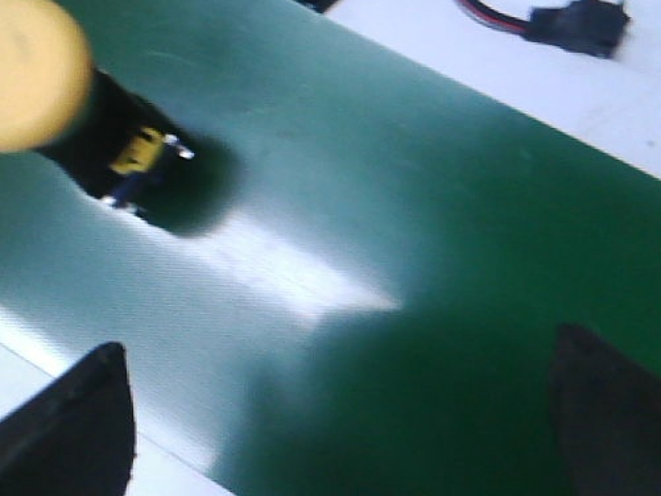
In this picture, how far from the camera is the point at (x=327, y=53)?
Maybe 21.7cm.

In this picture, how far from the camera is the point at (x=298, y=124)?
Maybe 21.5cm.

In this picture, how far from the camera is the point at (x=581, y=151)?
Maybe 20.7cm.

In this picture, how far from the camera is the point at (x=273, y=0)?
Maybe 22.1cm.

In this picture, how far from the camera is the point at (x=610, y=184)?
Maybe 20.5cm.

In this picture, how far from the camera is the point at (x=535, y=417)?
Maybe 19.8cm.

